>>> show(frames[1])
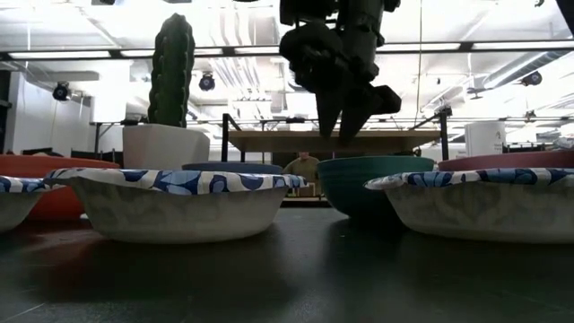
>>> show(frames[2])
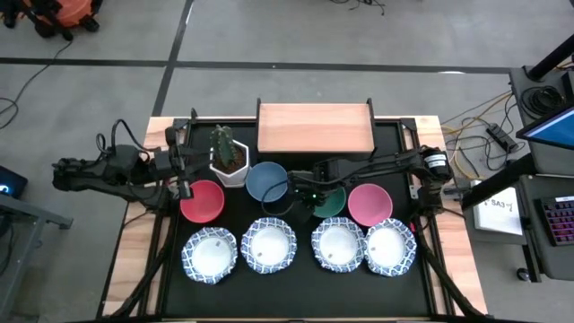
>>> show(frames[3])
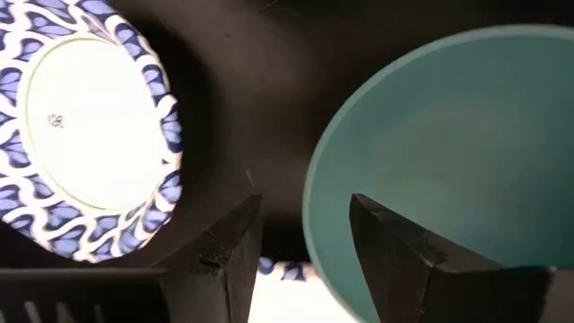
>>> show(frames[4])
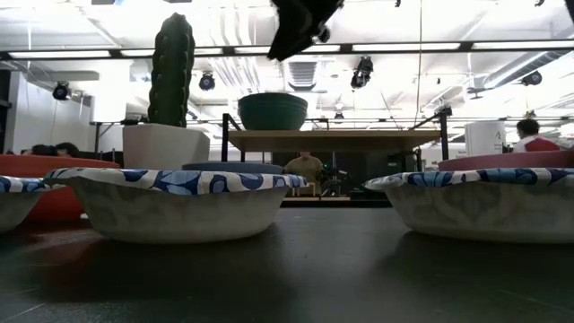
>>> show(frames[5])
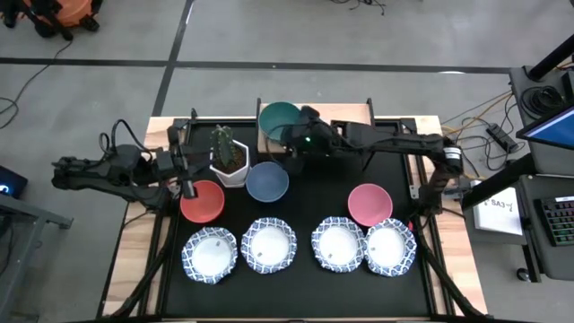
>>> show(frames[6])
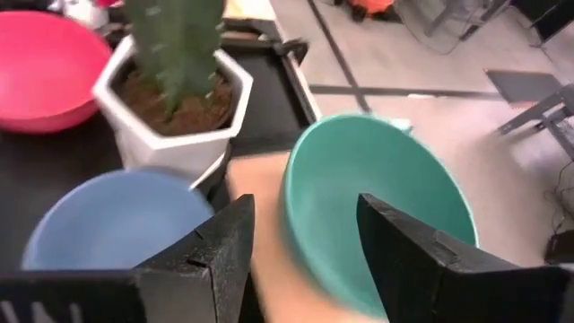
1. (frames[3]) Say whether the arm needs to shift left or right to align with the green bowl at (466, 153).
Right
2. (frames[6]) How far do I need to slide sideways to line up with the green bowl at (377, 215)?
Right by 17 millimetres
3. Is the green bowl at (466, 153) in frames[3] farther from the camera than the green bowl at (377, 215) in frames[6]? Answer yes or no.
Yes
